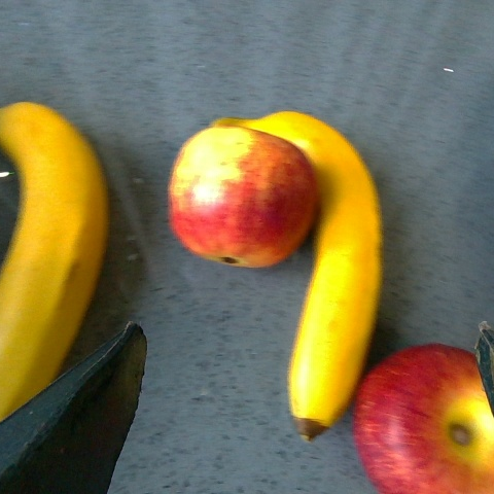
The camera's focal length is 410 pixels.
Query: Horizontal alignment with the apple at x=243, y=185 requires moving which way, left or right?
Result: From what I can see, left.
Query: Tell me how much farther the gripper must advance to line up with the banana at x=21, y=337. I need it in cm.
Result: Around 5.8cm to go.
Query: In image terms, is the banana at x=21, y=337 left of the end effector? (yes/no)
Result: Yes.
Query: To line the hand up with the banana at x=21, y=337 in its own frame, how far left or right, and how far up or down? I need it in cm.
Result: Shift 11.8cm left and 5.1cm down.
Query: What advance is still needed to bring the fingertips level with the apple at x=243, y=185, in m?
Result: About 0.094m.
